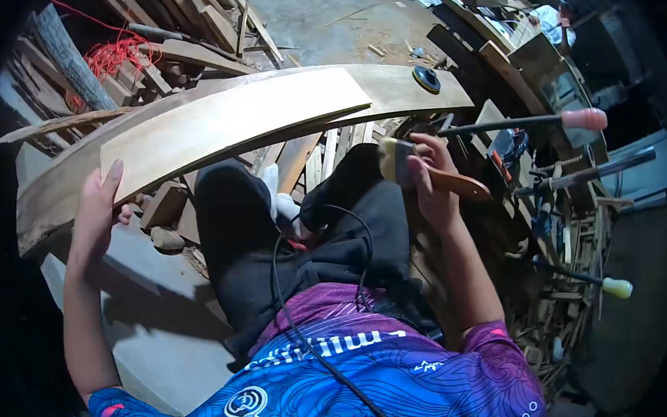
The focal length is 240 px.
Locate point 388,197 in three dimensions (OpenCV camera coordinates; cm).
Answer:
(12.7, -2.6, 53.4)

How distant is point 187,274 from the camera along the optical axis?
0.759 m

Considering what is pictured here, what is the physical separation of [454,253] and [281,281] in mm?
309

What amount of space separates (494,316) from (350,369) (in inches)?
11.26

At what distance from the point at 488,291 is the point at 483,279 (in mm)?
25

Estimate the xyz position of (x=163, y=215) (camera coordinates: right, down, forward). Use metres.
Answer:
(-0.669, 0.028, 0.746)

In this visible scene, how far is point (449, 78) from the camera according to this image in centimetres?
59.1

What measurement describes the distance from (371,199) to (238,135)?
0.316 metres

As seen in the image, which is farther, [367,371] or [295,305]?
[295,305]

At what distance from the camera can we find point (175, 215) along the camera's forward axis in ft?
2.801

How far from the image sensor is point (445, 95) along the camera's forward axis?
546 mm

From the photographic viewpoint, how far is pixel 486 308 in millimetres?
311

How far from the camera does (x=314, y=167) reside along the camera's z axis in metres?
1.040

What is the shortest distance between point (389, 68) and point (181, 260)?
3.275ft

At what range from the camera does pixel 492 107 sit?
0.497m

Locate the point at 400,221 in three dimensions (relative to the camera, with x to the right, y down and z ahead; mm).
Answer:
(160, 30, 542)

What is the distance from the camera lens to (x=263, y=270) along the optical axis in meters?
0.408

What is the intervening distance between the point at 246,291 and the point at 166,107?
1.174ft

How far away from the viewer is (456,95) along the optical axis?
0.563m
